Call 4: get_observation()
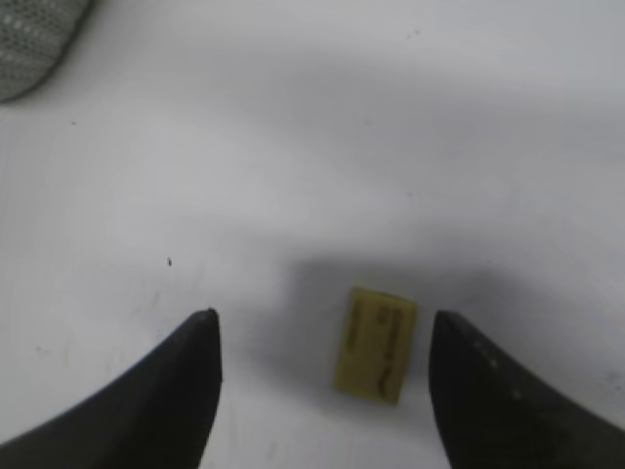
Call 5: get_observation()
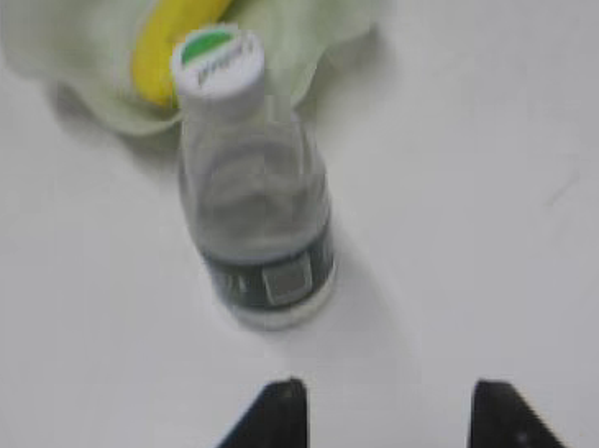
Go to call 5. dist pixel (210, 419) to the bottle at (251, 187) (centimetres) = 13.1
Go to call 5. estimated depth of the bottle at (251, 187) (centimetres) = 29.1
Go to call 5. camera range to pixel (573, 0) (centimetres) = 47.8
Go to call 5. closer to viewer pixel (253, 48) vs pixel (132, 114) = pixel (253, 48)
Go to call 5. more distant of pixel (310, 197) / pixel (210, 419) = pixel (210, 419)
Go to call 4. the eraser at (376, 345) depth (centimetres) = 15.5
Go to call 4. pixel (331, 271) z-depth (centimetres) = 16.5
